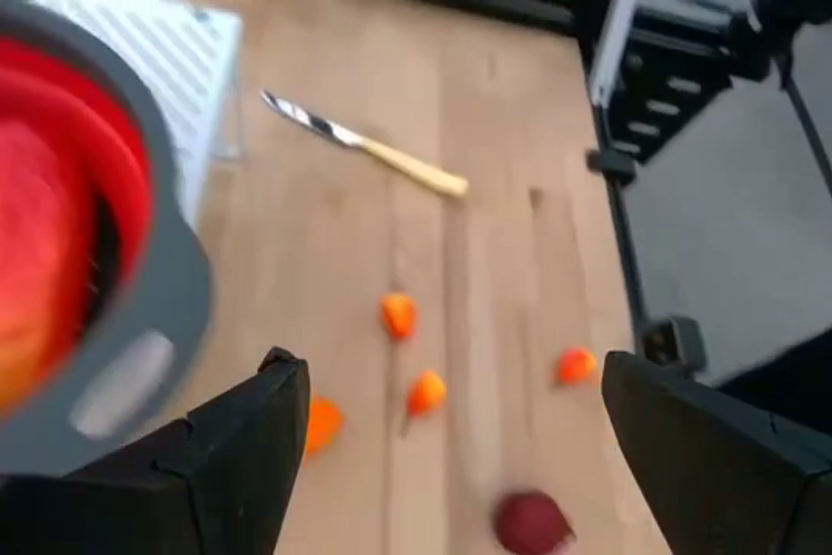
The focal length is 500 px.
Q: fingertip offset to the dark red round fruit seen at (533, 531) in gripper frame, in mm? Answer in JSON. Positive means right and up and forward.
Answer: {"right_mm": 73, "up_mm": -213, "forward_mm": 159}
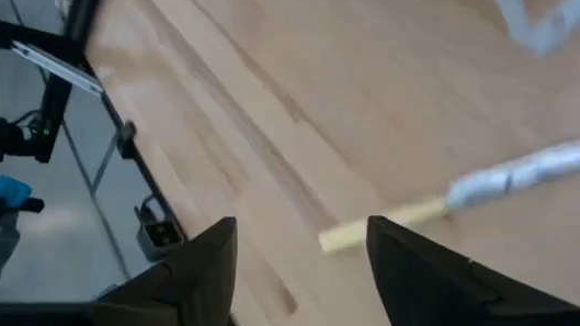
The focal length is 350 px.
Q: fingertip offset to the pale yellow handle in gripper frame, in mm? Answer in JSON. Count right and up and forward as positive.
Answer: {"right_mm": 53, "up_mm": -98, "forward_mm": 159}
